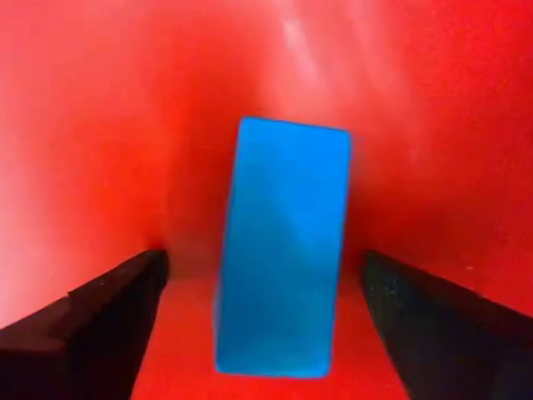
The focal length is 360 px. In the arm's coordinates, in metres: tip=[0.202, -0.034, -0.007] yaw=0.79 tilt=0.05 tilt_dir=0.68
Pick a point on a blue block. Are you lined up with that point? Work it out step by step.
Blue block: pixel (281, 247)
Spot straight below the gripper: (261, 266)
Error right in the picture ≈ 0.001 m
Error up in the picture ≈ 0.016 m
Picture right, in the arm's axes = (cos(yaw), sin(yaw)) = (cos(0.79), sin(0.79)) = (0.704, 0.710)
Picture up, in the arm's axes = (-sin(yaw), cos(yaw)) = (-0.710, 0.704)
Move = error right × picture right + error up × picture up = 0.001 × (0.704, 0.710) + 0.016 × (-0.710, 0.704) = (-0.011, 0.012) m
New position = tip + move = (0.202, -0.034) + (-0.011, 0.012) = (0.191, -0.022) m
Length of the move = √((-0.011)² + 0.012²) = 0.016 m
Lined up (within 0.02 m)? 0.016 < 0.02, so yes
